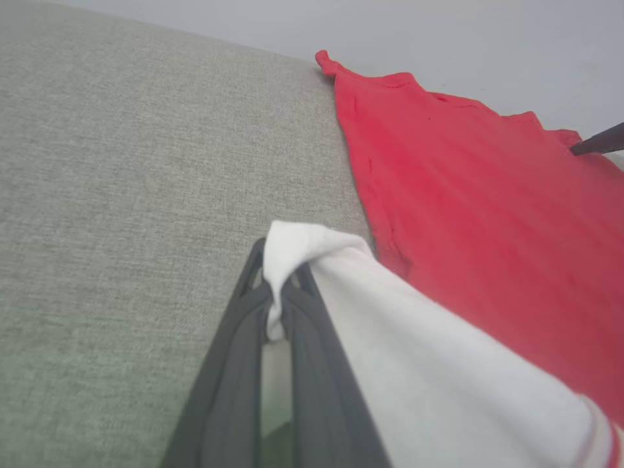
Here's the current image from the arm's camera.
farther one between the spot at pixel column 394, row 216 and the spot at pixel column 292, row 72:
spot at pixel column 292, row 72
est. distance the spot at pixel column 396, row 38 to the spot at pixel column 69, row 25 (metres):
0.423
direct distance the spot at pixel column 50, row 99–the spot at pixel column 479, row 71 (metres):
0.588
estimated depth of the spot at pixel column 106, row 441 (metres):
0.088
